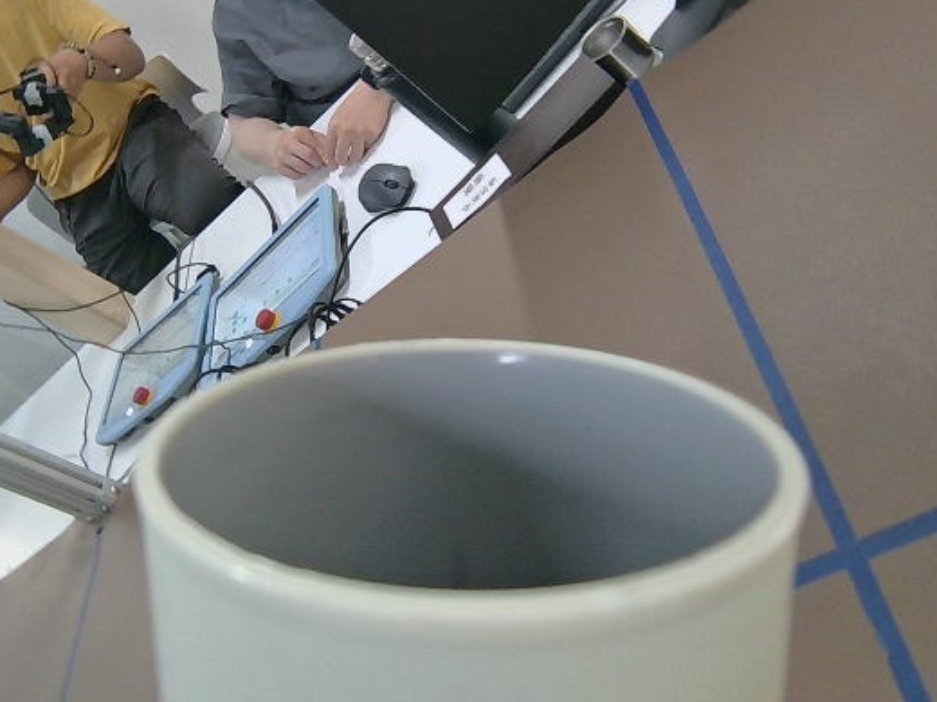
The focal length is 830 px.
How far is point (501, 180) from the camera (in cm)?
81.5
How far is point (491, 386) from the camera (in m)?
0.143
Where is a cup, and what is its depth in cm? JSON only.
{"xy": [433, 521], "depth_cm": 14.9}
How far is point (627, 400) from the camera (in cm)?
13.1
